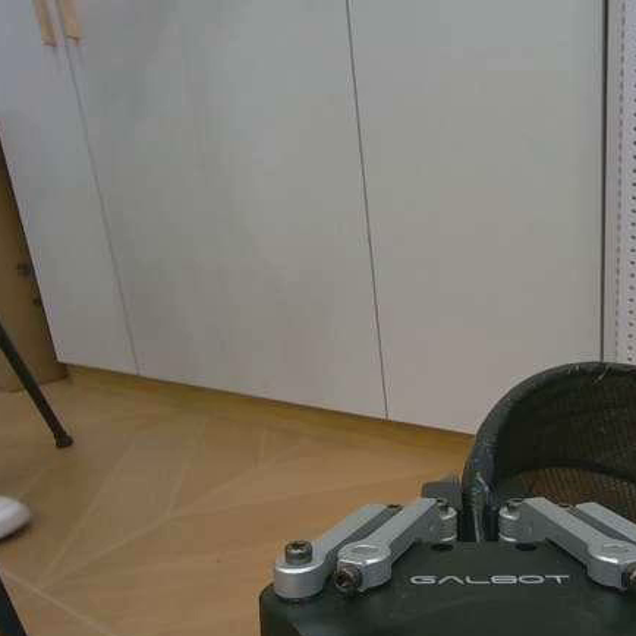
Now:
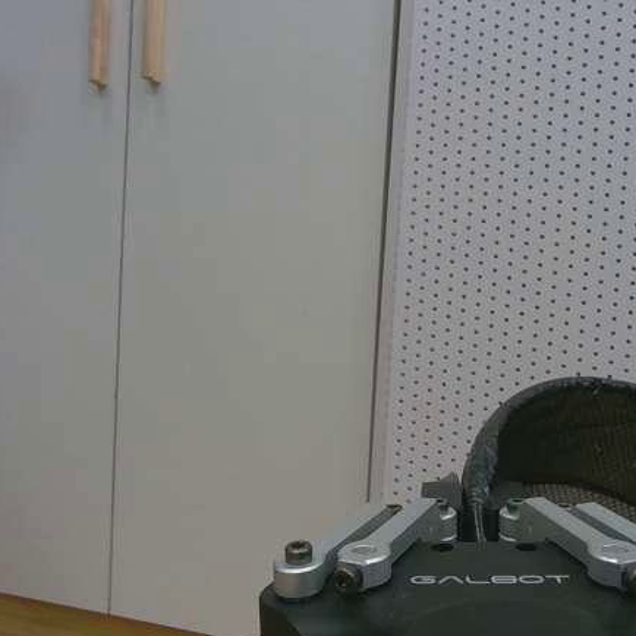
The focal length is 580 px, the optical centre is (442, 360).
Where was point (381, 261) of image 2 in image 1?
[601, 73]
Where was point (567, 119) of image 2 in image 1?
out of view
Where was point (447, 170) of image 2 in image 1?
out of view
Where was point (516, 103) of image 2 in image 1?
out of view
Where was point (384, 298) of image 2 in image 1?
[606, 111]
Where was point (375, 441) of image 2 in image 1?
[605, 257]
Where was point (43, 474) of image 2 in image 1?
[324, 313]
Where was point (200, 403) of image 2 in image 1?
[441, 239]
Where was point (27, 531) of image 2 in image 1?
[320, 358]
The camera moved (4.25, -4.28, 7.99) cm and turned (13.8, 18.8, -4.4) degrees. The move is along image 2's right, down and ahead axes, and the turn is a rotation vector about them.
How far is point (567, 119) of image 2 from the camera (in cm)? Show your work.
Same point in image 1: out of view, so can't triangulate
Depth by eye ≈ 69.1 cm
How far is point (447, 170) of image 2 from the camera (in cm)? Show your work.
Same point in image 1: out of view, so can't triangulate
Depth by eye ≈ 72.0 cm
